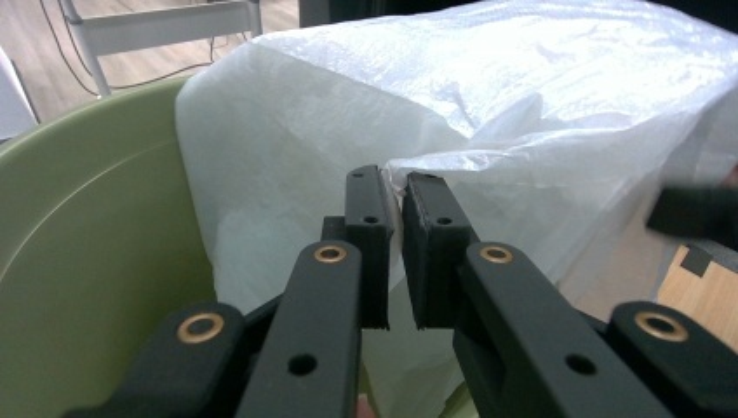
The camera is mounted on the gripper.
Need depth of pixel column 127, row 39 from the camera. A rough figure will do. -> 156 cm
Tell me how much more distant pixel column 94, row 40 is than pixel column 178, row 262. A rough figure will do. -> 125 cm
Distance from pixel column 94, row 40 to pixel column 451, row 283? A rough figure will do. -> 191 cm
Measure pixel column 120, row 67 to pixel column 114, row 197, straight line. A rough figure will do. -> 234 cm
